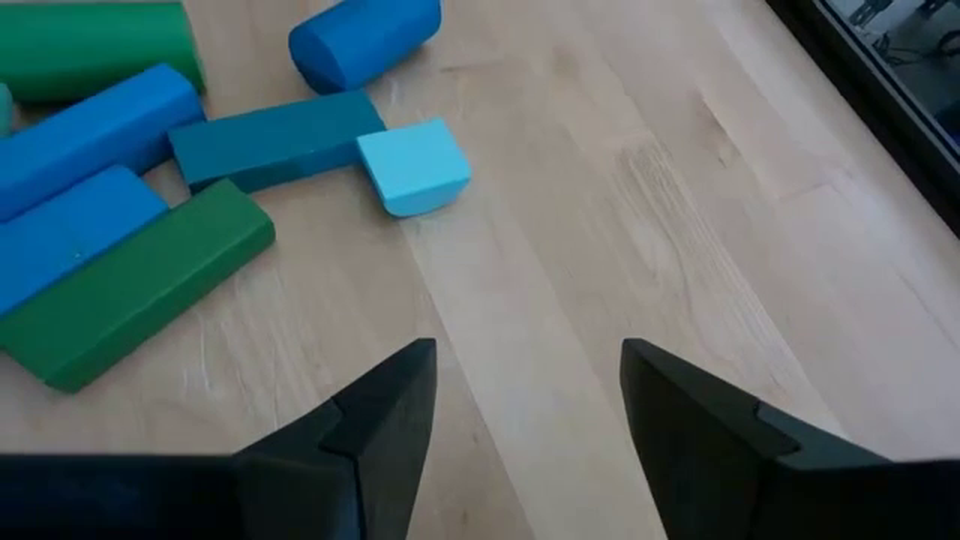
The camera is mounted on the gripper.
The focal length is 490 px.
Suppose the picture is spun 180°: on which side of the green block at x=81, y=324 does the light blue block at x=414, y=159 land, right or left?
left
Is it untrue that the light blue block at x=414, y=159 is not right of the green block at x=81, y=324?
yes
If this image were a map with north pointing down, which of the light blue block at x=414, y=159 or the green block at x=81, y=324 would lie further north?
the green block
Imagine arms parked at each side of the frame. Which arm, right or left, would need to stretch less to reach the green cylinder at x=75, y=45?
left
